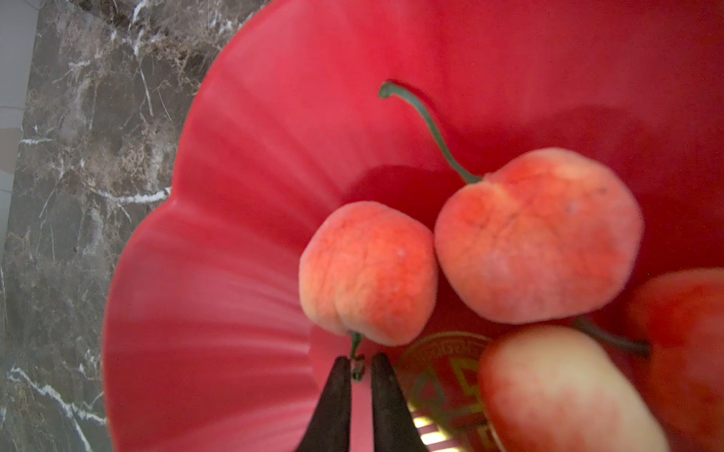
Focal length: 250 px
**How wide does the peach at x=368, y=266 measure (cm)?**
Around 3.9 centimetres

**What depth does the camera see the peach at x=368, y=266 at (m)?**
Around 0.064 metres

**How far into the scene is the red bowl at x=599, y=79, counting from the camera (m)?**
Around 0.055 metres

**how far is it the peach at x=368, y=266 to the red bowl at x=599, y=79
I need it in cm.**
Around 6.5 centimetres

